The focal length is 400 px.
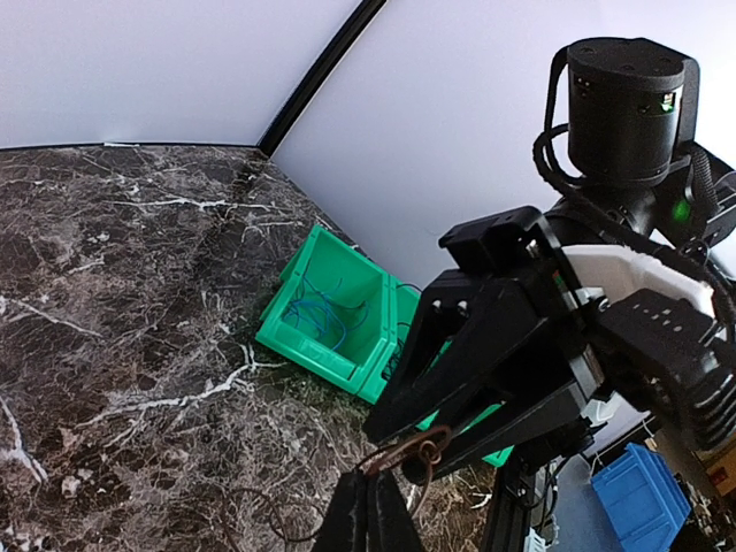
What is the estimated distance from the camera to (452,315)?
17.2 centimetres

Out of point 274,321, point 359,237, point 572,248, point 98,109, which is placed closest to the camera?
point 572,248

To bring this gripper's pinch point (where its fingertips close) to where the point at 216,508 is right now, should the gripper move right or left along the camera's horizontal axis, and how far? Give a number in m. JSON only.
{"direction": "left", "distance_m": 0.108}

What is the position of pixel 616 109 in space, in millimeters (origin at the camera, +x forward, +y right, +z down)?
(129, 107, -69)

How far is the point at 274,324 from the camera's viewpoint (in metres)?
0.37

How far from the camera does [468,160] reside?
2.275 ft

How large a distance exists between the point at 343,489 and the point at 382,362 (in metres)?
0.33

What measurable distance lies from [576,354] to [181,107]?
0.65 meters

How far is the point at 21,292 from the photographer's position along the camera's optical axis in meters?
0.25

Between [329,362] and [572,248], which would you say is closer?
[572,248]

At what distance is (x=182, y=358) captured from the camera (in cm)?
32.7

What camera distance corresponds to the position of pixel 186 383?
0.31 metres

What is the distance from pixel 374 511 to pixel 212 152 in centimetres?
67.4

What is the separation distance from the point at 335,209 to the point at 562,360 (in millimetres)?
722

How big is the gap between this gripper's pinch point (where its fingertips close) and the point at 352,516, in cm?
2.4

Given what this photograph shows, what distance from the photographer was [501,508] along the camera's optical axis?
43.6cm

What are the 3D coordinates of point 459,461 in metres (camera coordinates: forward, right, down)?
(0.143, 0.040, 0.074)

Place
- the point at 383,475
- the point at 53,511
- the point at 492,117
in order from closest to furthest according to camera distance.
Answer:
the point at 383,475
the point at 53,511
the point at 492,117

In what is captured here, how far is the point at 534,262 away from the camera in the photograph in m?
0.14

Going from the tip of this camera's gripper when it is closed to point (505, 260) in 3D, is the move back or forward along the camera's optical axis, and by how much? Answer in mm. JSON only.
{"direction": "forward", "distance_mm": 62}

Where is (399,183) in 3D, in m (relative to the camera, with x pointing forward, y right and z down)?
(0.758, 0.081, -0.185)

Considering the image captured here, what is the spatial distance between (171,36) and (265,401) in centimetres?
49.2

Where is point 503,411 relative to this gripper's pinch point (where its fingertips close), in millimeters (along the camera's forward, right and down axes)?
(54, 56, 0)

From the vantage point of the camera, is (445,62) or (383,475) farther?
(445,62)

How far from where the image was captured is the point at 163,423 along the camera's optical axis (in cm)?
27.0

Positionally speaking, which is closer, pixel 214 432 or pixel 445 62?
pixel 214 432

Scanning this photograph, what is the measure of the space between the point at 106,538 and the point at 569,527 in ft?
2.10
